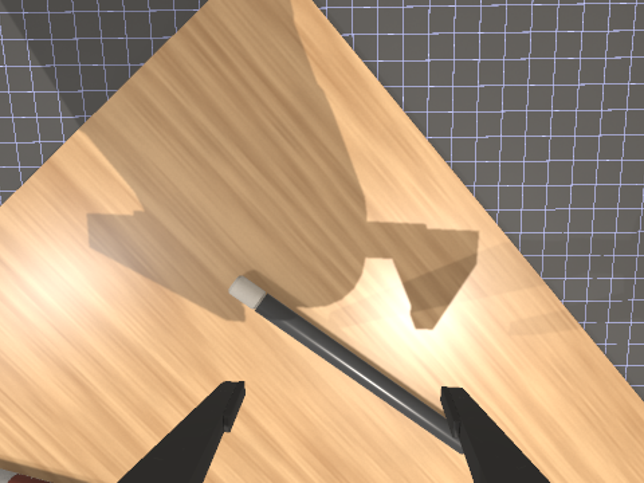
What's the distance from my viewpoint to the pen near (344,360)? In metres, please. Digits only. 0.185
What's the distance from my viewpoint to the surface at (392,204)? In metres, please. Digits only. 0.181
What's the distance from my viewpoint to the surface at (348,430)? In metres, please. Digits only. 0.199
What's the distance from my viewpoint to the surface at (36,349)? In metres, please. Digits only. 0.204
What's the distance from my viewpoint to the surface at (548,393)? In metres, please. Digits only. 0.189
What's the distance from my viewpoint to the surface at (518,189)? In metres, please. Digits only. 0.178
